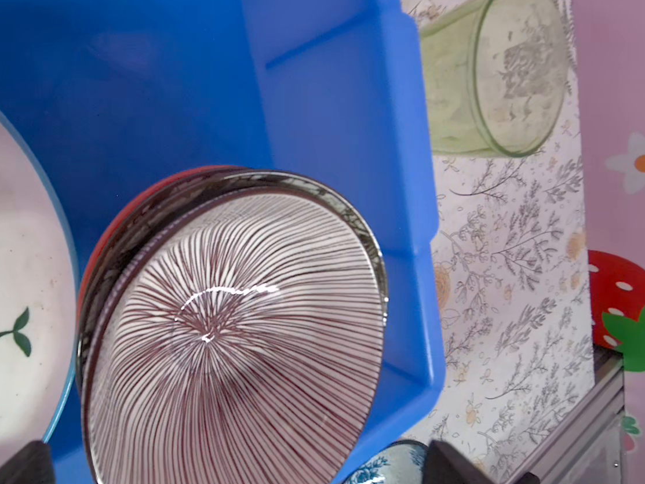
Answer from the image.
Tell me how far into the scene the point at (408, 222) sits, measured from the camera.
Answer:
18.0 centimeters.
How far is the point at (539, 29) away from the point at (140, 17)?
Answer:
20.8 centimeters.
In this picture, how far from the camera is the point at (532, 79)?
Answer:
23.6 centimeters.
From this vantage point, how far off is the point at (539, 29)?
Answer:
23.4 centimeters.
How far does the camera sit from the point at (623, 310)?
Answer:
58.2 centimeters.
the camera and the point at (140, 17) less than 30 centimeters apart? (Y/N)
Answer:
Y.
